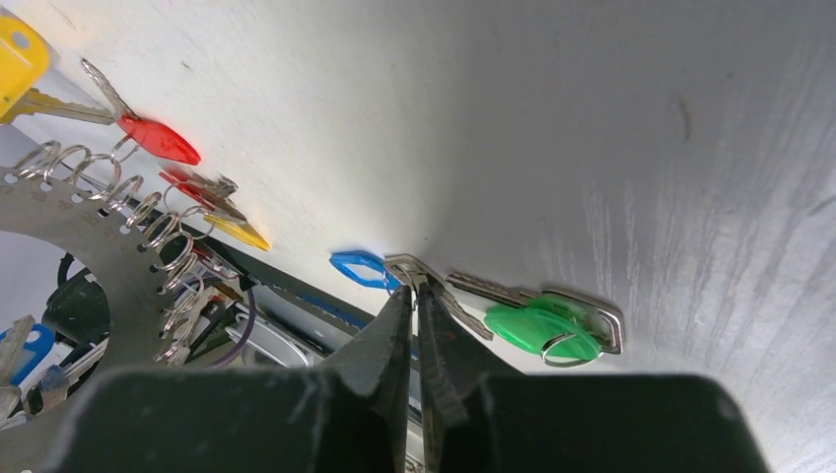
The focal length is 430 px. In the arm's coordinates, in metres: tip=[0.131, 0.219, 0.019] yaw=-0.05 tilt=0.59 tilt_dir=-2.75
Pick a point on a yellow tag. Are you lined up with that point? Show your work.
Yellow tag: pixel (25, 53)
Spot straight below the gripper: (423, 278)
Offset right in the image: about -0.165 m
Offset up in the image: about 0.033 m
Image right, in the arm's axes = (cos(yaw), sin(yaw)) = (cos(-0.05), sin(-0.05)) = (0.999, -0.050)
Image up, in the arm's axes = (-sin(yaw), cos(yaw)) = (0.050, 0.999)
Move = offset right * image right + offset up * image up = -0.165 * (0.999, -0.050) + 0.033 * (0.050, 0.999) = (-0.163, 0.041) m
New position = tip + move = (0.131, 0.219) + (-0.163, 0.041) = (-0.032, 0.260) m
Distance to move = sqrt((-0.163)^2 + 0.041^2) = 0.168 m
Lined up (within 0.02 m)? 0.168 >= 0.02, so no
